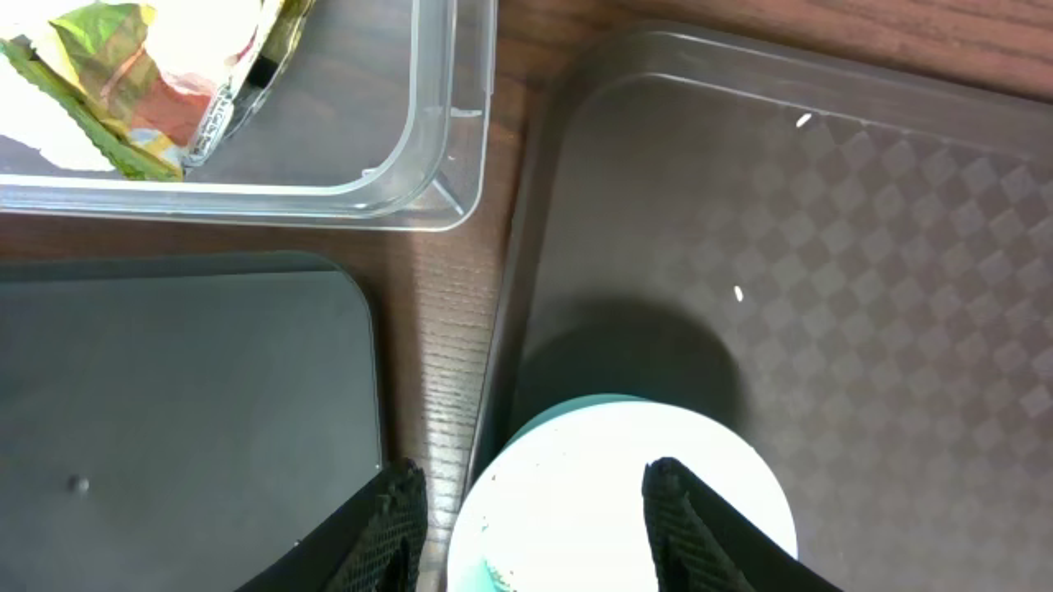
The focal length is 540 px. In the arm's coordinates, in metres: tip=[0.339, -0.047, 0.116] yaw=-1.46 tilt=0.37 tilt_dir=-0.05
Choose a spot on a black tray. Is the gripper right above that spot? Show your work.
Black tray: at (780, 268)
Going straight down, the gripper lands at: (507, 351)
Offset right in the picture ≈ 0.112 m
Offset up in the picture ≈ 0.035 m
Picture right, in the arm's axes = (cos(yaw), sin(yaw)) = (cos(-1.46), sin(-1.46)) = (0.111, -0.994)
Picture up, in the arm's axes = (-sin(yaw), cos(yaw)) = (0.994, 0.111)
Move = offset right × picture right + offset up × picture up = 0.112 × (0.111, -0.994) + 0.035 × (0.994, 0.111) = (0.047, -0.107) m
New position = tip + move = (0.339, -0.047) + (0.047, -0.107) = (0.386, -0.154) m
Length of the move = √(0.047² + (-0.107)²) = 0.117 m
Lined up (within 0.02 m)? 0.117 ≥ 0.02, so no
